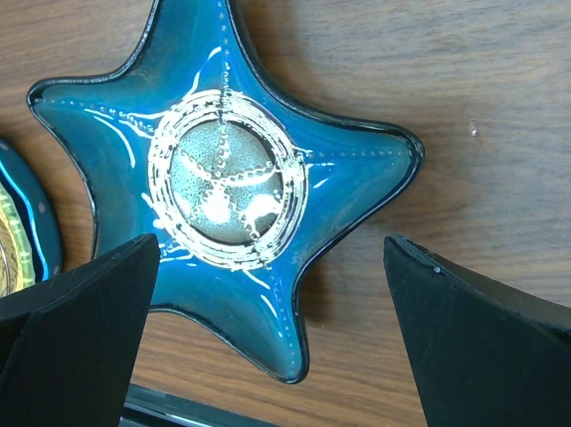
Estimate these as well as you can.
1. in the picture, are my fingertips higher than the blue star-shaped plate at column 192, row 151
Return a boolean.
False
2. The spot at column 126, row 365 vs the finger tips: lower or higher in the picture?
Lower
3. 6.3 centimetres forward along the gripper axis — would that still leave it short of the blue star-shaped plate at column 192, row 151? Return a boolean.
True
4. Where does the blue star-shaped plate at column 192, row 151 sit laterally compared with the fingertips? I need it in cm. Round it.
left 5
